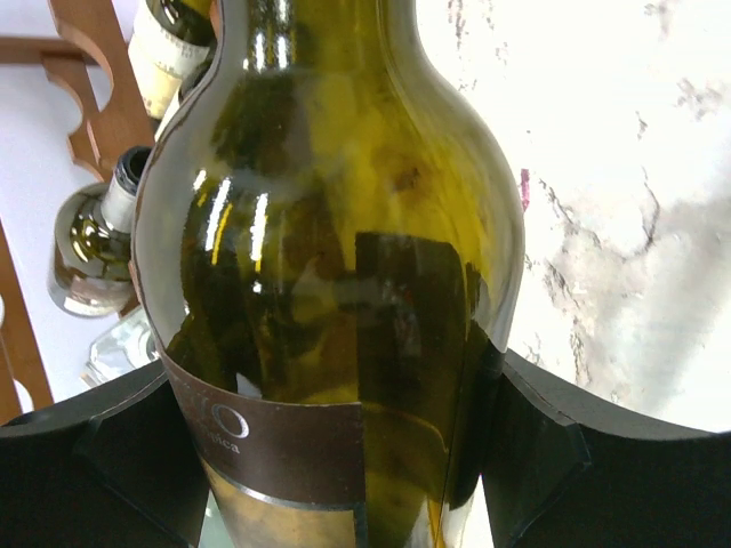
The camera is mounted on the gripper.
What is the depth value of the surface at x=166, y=319?
(A) 34 mm
(B) 73 mm
(C) 16 mm
(D) 156 mm
B
What's the distance from my viewpoint to the surface at x=524, y=381?
(A) 95 mm
(B) 45 mm
A
does the surface at x=557, y=240 sit closer to the lens than the surface at x=104, y=192 does
(A) Yes
(B) No
A
